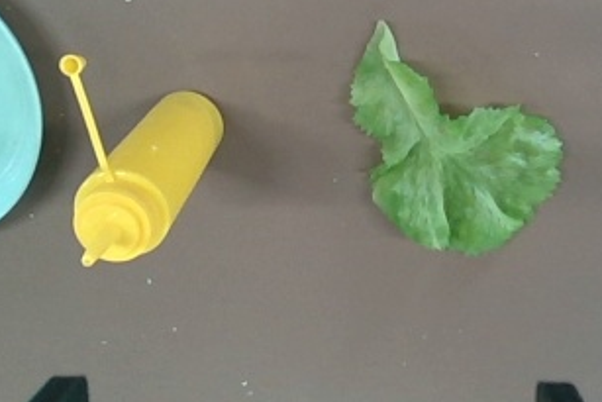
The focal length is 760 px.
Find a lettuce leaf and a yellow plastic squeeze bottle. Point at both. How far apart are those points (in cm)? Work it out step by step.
Lettuce leaf: pixel (463, 183), depth ~ 50.3 cm
Yellow plastic squeeze bottle: pixel (126, 202), depth ~ 35.9 cm
Gap in the image plane ~ 17.7 cm
Depth gap = 50.3 - 35.9 = 14.4 cm
Total distance = sqrt(gap in the image plane**2 + depth gap**2) = sqrt(17.7**2 + 14.4**2) = 22.8 cm
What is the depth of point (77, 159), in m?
0.514
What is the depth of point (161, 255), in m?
0.537
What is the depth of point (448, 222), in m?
0.512
